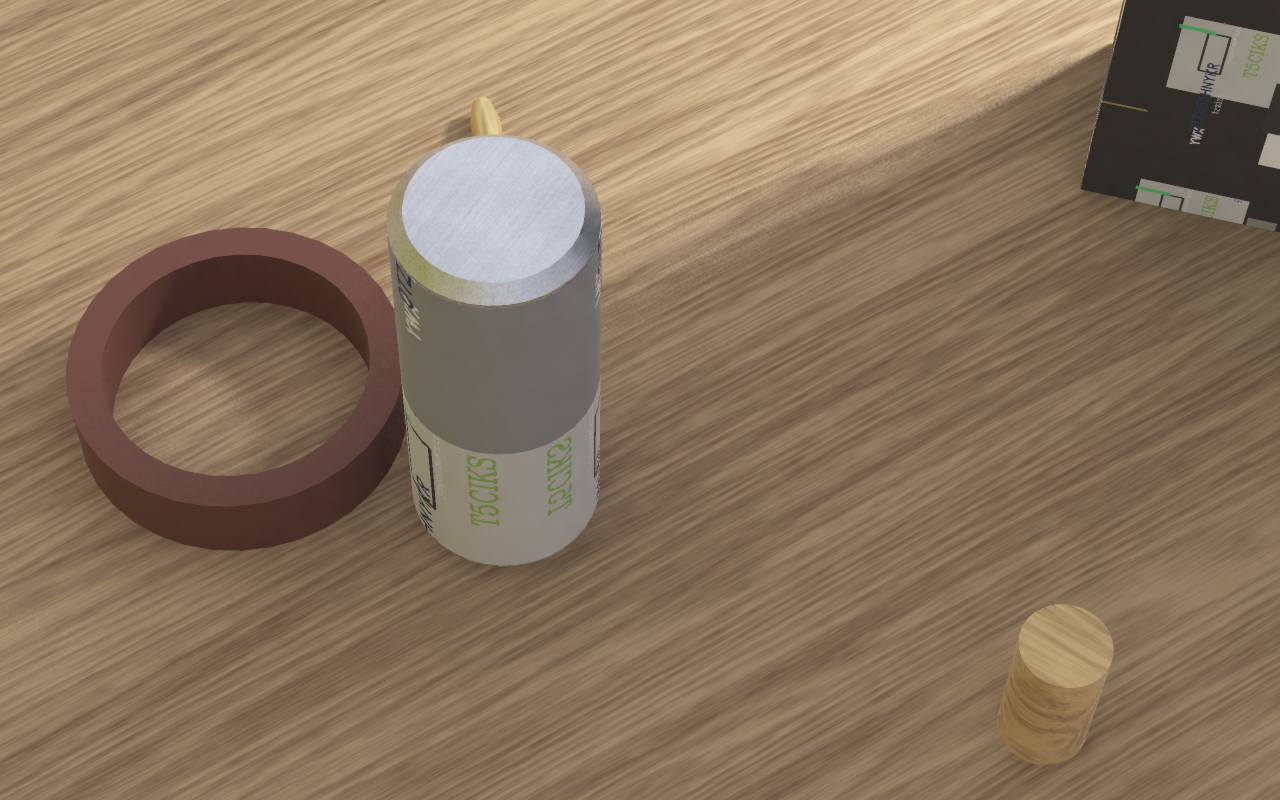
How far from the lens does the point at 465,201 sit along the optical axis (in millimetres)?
682

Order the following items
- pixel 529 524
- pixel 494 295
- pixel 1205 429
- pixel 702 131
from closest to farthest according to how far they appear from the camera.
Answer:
pixel 494 295 → pixel 529 524 → pixel 1205 429 → pixel 702 131

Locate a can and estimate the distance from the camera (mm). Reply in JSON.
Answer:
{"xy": [499, 345], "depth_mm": 684}

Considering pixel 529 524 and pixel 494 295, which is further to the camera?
pixel 529 524

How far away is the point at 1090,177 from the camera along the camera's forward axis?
850mm

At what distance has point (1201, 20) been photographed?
0.782 meters

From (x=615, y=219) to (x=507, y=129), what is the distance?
0.049 metres

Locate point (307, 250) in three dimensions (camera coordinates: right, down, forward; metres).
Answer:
(-0.097, -0.044, 0.810)

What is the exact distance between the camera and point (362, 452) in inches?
30.39

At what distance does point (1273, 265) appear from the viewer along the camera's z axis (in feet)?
2.763

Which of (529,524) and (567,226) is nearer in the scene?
(567,226)

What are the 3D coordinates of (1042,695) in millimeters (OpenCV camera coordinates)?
(104, 76, 718)

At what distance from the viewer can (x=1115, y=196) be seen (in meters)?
0.854

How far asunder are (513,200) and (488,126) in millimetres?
177

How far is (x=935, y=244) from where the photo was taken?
2.771 feet

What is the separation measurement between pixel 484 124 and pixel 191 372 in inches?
4.76

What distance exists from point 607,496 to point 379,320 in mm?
83

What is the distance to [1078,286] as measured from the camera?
83.7 centimetres
